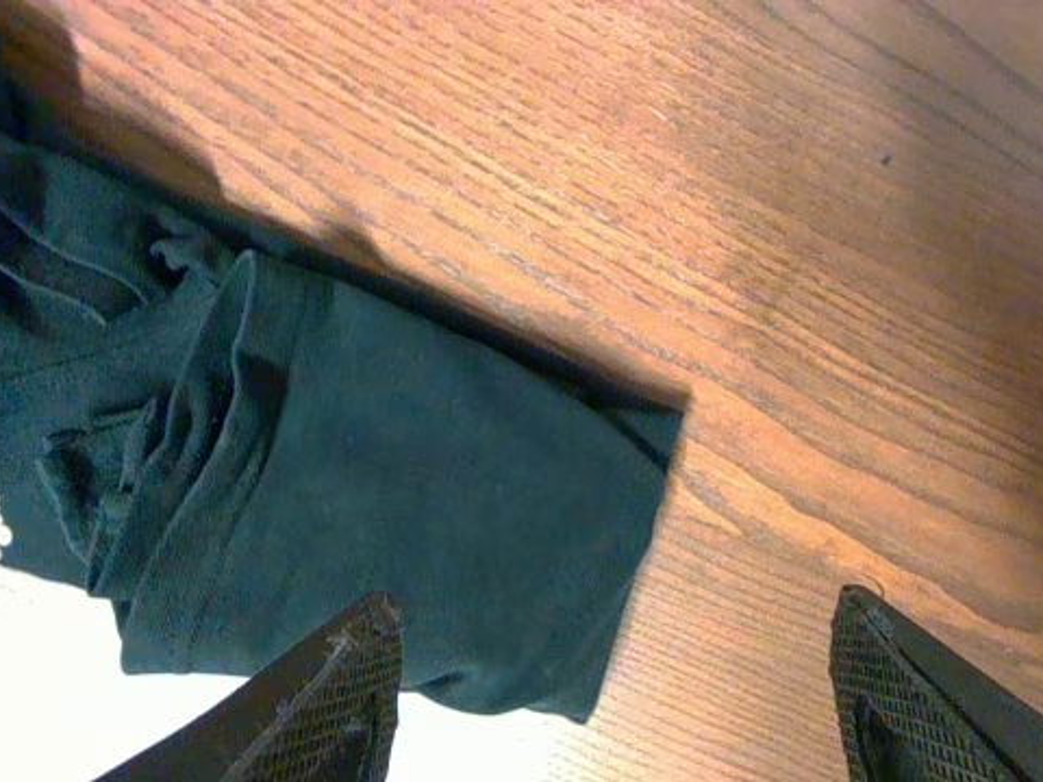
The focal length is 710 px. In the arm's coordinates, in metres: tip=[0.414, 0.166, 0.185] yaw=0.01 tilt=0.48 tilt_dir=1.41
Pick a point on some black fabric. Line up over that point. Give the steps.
Black fabric: pixel (237, 444)
Going straight down, the gripper lands at: (573, 500)
Gap right in the picture: about -0.109 m
Gap up in the picture: about 0.021 m
Picture right, in the arm's axes = (cos(yaw), sin(yaw)) = (cos(0.01), sin(0.01)) = (1.000, 0.010)
Picture up, in the arm's axes = (-sin(yaw), cos(yaw)) = (-0.010, 1.000)
Move = gap right * picture right + gap up * picture up = -0.109 * (1.000, 0.010) + 0.021 * (-0.010, 1.000) = (-0.109, 0.020) m
New position = tip + move = (0.414, 0.166) + (-0.109, 0.020) = (0.305, 0.186) m
Distance to move = sqrt((-0.109)^2 + 0.020^2) = 0.111 m
Lined up to begin with (within 0.02 m)? 0.111 >= 0.02, so no
